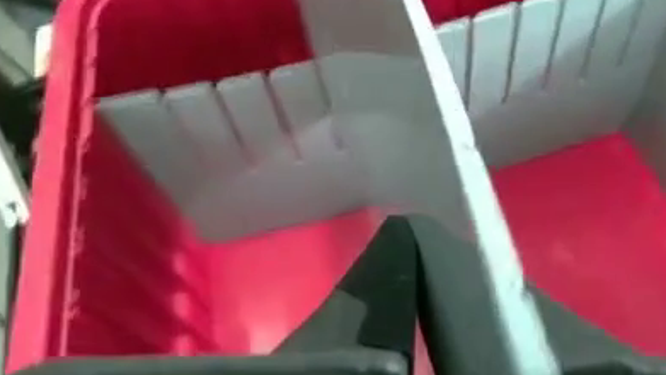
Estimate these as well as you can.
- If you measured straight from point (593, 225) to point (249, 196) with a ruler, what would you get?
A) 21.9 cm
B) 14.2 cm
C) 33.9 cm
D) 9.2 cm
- A
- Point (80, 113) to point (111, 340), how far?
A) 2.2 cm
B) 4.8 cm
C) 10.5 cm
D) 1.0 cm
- C
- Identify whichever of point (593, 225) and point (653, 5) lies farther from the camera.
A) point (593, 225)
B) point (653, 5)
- A
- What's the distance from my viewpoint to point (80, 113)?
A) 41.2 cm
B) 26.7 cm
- B
